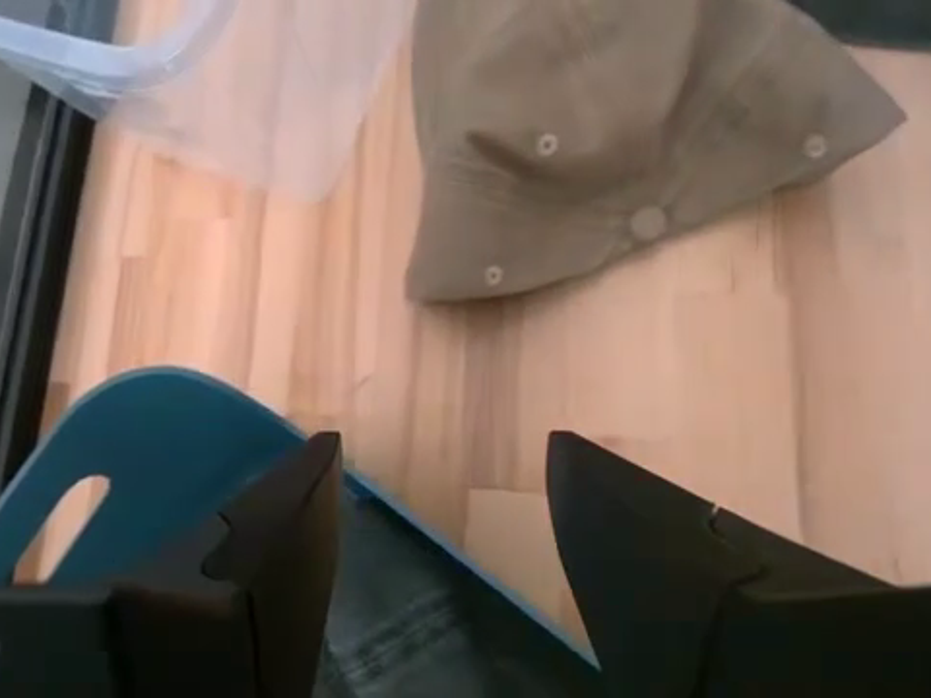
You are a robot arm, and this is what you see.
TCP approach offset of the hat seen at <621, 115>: 17.0 centimeters
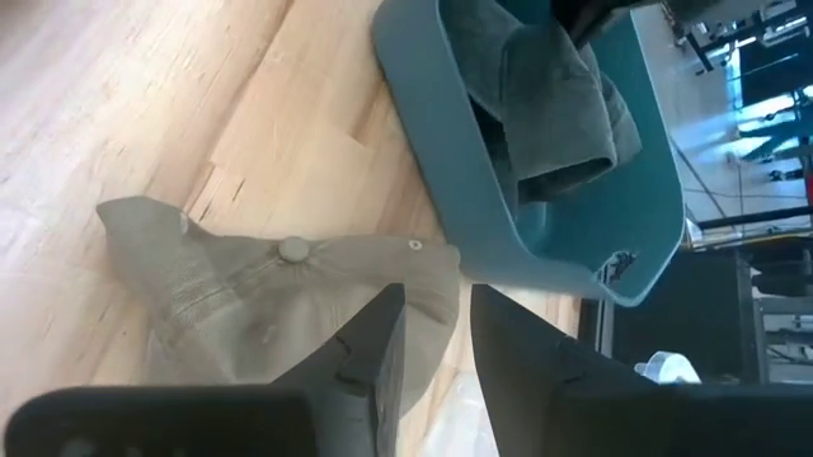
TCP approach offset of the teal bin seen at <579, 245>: 24.6 centimeters
